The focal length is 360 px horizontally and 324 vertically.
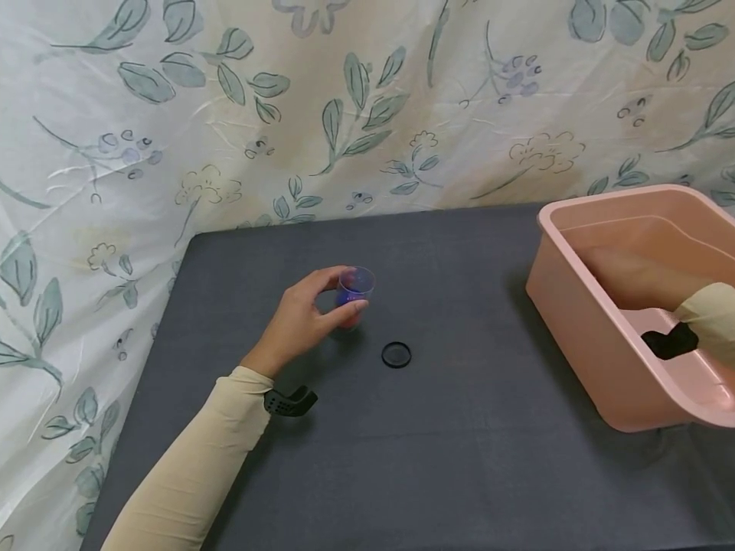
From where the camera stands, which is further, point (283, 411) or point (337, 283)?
point (337, 283)

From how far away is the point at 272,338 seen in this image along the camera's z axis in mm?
419

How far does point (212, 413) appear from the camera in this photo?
381 millimetres

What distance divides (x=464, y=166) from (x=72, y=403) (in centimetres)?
69.6

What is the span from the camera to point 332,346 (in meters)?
0.558

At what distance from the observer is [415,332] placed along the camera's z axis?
567 mm

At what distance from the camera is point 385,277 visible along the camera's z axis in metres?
0.642

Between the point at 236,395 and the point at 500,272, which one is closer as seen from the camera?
the point at 236,395

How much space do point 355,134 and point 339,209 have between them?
0.636 ft

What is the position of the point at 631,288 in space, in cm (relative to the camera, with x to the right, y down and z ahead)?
(28.3, 1.5, 38.5)

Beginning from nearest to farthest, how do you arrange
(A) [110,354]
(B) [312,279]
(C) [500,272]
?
(B) [312,279]
(A) [110,354]
(C) [500,272]

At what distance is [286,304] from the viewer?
432mm

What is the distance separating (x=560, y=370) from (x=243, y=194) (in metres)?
0.615

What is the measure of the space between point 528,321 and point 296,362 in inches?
14.53

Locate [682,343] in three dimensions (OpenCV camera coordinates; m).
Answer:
(0.322, 0.077, 0.367)

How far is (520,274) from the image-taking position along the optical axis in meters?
0.628

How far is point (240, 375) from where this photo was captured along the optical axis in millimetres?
406

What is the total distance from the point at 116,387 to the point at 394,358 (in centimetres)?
40.0

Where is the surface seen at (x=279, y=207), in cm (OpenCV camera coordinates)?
(-17.6, -15.0, 71.5)

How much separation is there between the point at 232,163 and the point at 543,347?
23.08 inches

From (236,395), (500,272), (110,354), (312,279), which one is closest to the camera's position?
(236,395)

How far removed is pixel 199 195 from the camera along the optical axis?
645 millimetres
